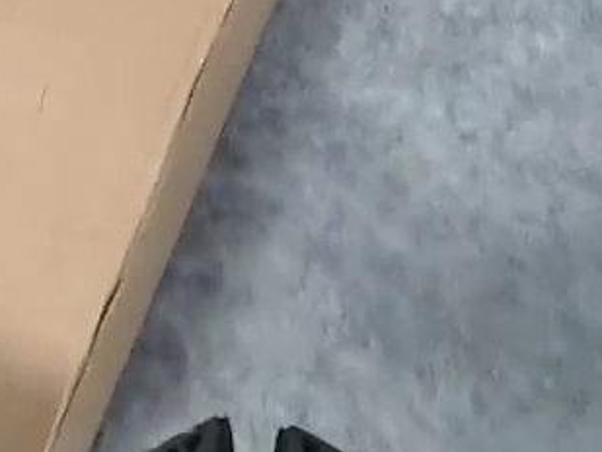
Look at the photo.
Pixel 143,158 — depth?
[A] 26.6 centimetres
[B] 15.9 centimetres
A
How far off is pixel 170,345 from whoever took this picture?
[A] 25.7 centimetres
[B] 56.7 centimetres
[C] 38.2 centimetres
A
Check: pixel 579,421 nearer than 10 centimetres to camera?
[A] Yes
[B] No
B
From the camera, how far is pixel 433,421?
[A] 80.0 centimetres
[B] 44.9 centimetres
[C] 25.2 centimetres
[D] 14.2 centimetres
C
Depth reading at pixel 26,205?
[A] 39.2 centimetres
[B] 26.4 centimetres
[C] 17.7 centimetres
B
What's the camera depth reading for pixel 20,386?
[A] 3.7 centimetres
[B] 7.1 centimetres
[C] 13.4 centimetres
[D] 25.4 centimetres
D
